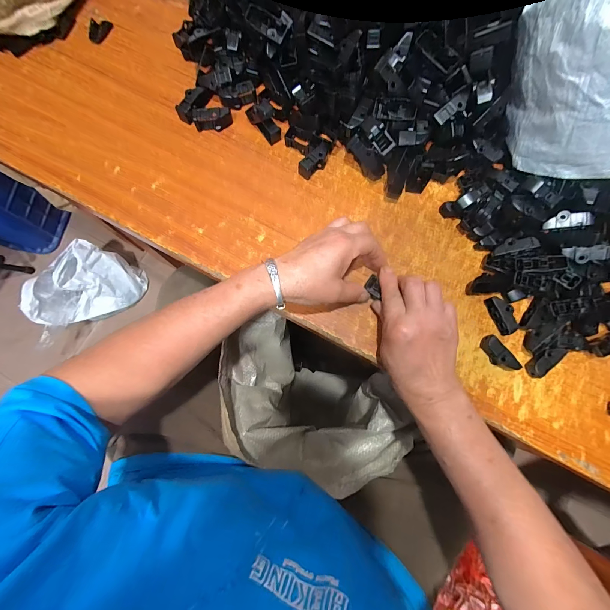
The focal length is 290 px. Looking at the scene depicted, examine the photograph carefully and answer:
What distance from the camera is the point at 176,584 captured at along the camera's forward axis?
0.195 meters

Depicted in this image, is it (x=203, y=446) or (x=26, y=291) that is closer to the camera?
(x=203, y=446)

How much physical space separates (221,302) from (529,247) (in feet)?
1.129

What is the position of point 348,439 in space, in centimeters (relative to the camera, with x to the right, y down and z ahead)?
(6.4, 19.7, 43.0)

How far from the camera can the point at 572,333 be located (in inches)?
13.36

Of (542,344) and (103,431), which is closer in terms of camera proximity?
(103,431)

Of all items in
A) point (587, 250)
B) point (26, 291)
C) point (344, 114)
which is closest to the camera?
point (587, 250)

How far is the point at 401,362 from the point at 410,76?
335 mm

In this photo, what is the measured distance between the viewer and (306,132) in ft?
1.313

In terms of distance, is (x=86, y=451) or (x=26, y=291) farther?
(x=26, y=291)

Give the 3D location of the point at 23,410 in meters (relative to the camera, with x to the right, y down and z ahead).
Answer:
(-0.209, 0.078, 0.219)

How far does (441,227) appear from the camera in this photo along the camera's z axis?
385mm

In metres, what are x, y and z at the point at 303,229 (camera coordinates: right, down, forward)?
(-0.002, -0.097, 0.381)

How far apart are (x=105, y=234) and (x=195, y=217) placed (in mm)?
841

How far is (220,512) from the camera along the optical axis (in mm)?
258

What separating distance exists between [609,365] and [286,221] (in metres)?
0.422

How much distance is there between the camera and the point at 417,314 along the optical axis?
0.972 ft

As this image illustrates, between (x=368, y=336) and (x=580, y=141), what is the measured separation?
294 mm

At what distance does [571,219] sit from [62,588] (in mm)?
516

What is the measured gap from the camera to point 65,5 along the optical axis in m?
0.438

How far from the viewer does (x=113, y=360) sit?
249 mm

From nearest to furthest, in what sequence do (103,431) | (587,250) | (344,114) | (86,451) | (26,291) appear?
(86,451) → (103,431) → (587,250) → (344,114) → (26,291)

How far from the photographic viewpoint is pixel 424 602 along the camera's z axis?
0.371 meters
